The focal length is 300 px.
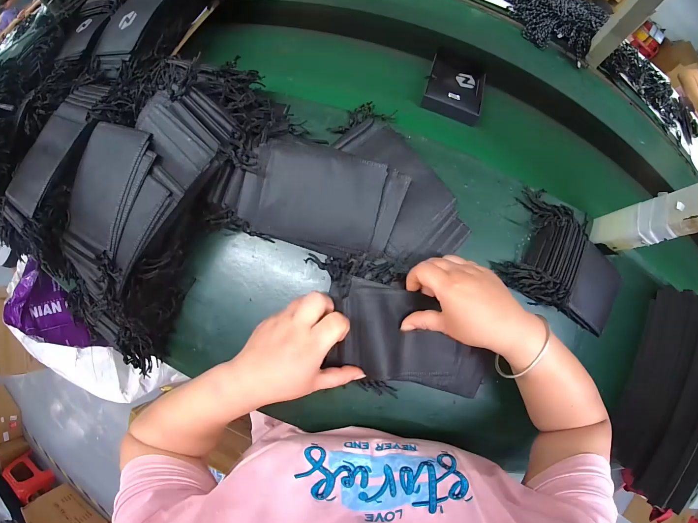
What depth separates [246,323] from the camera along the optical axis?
344mm

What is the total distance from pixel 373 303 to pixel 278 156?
0.19 meters

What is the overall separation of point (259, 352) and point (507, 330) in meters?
0.23

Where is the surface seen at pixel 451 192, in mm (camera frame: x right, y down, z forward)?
(127, -85, 353)

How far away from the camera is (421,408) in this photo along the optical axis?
1.099 feet

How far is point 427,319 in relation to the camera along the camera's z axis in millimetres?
301

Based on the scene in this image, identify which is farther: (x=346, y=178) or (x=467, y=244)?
(x=467, y=244)

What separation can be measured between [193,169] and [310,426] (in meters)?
0.32

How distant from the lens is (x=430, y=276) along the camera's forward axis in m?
0.28

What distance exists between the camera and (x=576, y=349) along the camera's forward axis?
0.34 metres

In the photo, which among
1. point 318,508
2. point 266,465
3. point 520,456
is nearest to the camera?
point 318,508

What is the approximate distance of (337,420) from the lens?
33.1cm

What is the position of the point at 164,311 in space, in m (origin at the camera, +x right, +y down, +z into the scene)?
(-0.229, 0.062, 0.321)

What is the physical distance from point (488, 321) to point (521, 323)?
0.113 feet

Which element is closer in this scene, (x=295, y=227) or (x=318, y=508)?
(x=318, y=508)

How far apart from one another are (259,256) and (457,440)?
13.60 inches

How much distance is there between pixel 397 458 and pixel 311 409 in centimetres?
12.7

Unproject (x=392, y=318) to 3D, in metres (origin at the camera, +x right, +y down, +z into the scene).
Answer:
(0.046, 0.061, 0.316)

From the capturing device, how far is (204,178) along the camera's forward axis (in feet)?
0.93

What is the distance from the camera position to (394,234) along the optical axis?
347mm

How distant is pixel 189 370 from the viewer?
33.9cm

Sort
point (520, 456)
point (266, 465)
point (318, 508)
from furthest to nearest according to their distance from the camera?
point (520, 456)
point (266, 465)
point (318, 508)

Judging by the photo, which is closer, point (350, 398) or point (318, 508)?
point (318, 508)
